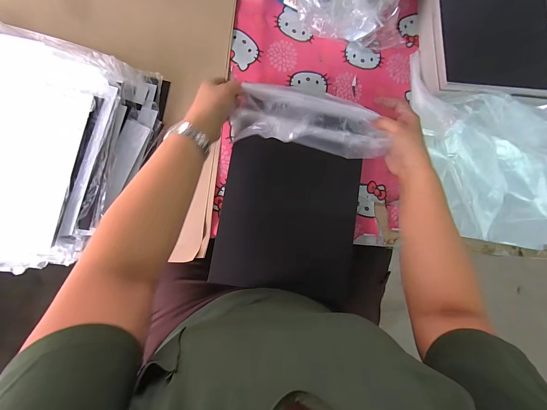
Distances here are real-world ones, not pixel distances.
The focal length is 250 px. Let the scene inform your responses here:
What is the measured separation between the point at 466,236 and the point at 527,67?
418 millimetres

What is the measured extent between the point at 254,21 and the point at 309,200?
1.283ft

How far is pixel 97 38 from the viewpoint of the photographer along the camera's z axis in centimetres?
50.3

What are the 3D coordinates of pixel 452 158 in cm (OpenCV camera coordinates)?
(37.7, -9.8, 53.5)

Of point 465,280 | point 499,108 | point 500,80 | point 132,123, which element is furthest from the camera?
point 500,80

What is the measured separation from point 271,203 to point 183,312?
298 mm

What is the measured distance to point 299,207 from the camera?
588mm

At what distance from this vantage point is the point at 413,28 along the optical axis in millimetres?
580

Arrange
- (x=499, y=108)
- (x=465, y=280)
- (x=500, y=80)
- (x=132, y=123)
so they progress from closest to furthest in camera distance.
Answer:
(x=465, y=280), (x=132, y=123), (x=499, y=108), (x=500, y=80)

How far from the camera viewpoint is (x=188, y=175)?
0.340m

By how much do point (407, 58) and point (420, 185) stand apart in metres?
0.348

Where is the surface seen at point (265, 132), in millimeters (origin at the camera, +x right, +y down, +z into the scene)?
(-12, -109, 382)

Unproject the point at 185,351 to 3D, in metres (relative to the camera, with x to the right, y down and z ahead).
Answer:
(-0.076, 0.127, 0.221)

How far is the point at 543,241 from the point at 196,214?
0.728 m

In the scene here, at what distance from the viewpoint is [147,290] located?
0.270 m

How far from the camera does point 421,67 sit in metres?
0.555

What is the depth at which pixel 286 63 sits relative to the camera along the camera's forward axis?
528 millimetres

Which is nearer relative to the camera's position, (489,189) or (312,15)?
(312,15)

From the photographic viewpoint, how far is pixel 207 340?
0.241 meters

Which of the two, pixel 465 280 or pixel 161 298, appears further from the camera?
pixel 161 298

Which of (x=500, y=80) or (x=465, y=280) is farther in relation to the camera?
(x=500, y=80)

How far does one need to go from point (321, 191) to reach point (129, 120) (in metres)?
0.395

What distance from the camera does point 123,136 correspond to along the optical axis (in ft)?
1.456
